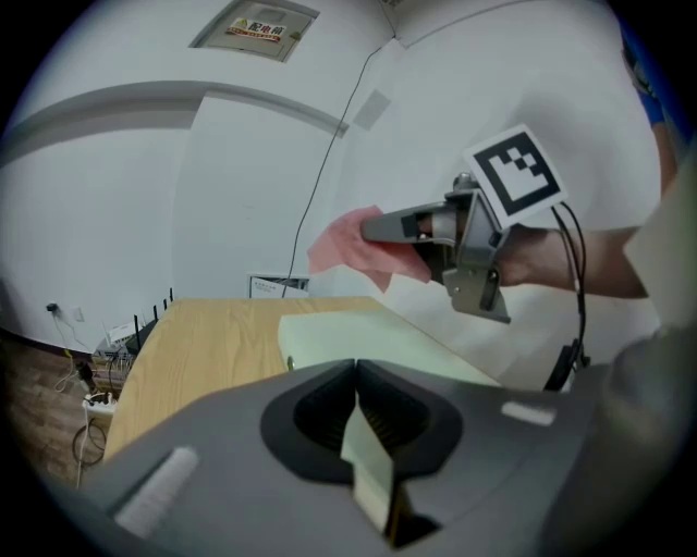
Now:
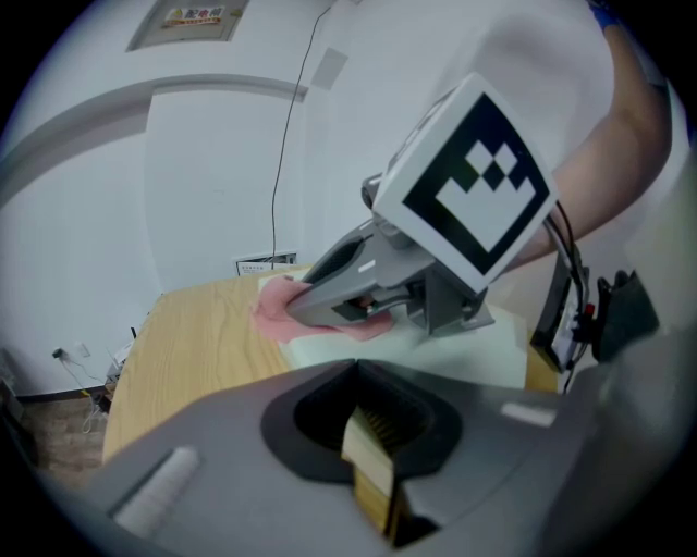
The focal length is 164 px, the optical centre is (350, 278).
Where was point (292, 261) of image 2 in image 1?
[303, 286]
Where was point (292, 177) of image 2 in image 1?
[320, 209]
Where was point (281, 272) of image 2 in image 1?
[293, 300]
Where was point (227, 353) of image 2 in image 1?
[240, 382]
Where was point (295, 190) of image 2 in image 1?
[321, 222]
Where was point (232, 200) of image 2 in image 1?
[260, 218]
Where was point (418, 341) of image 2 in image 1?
hidden
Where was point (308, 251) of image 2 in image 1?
[321, 281]
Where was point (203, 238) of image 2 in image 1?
[224, 247]
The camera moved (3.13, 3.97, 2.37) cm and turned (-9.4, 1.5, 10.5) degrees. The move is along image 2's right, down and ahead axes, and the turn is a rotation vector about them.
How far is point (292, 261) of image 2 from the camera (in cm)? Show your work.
Same point in image 1: (303, 286)
Lens distortion: small
Corrected for the turn = (303, 286) rotated by (9.4, -1.5, -10.5) degrees = (298, 268)
Parallax in y = 268 - 261 = 7 px, too small to triangulate
Depth by eye ≈ 81.0 cm
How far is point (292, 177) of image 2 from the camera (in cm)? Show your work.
Same point in image 1: (320, 209)
Lens distortion: too large to triangulate
Depth by eye ≈ 63.1 cm
